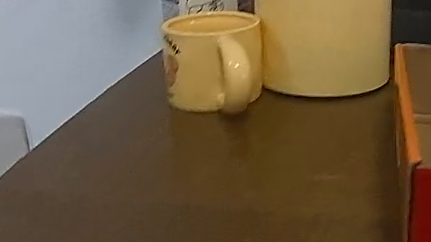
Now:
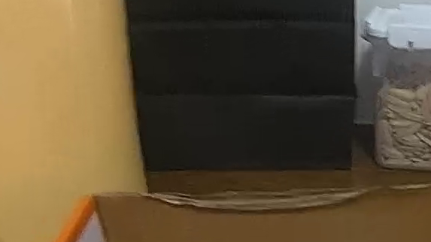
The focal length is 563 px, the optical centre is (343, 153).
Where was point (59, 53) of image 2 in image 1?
out of view
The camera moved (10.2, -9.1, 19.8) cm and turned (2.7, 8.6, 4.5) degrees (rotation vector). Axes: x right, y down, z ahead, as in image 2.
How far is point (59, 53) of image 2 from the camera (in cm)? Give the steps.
Match in image 1: out of view, so can't triangulate
Estimated depth: about 31.1 cm
